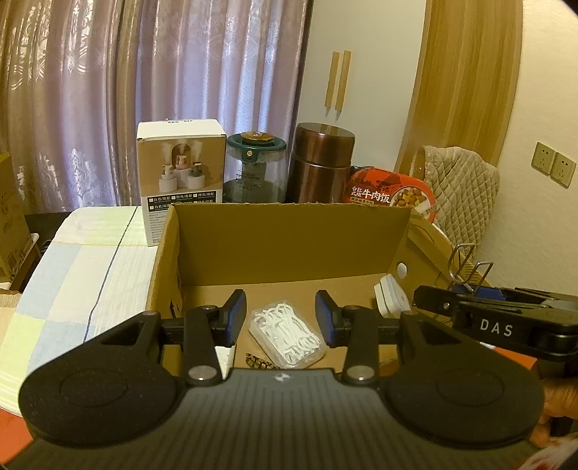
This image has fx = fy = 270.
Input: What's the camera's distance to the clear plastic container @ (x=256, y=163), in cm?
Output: 41.3 cm
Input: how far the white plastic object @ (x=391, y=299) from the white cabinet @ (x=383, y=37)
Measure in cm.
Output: 69.4 cm
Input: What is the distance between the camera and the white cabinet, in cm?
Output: 57.5 cm
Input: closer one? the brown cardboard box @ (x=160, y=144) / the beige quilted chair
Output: the brown cardboard box
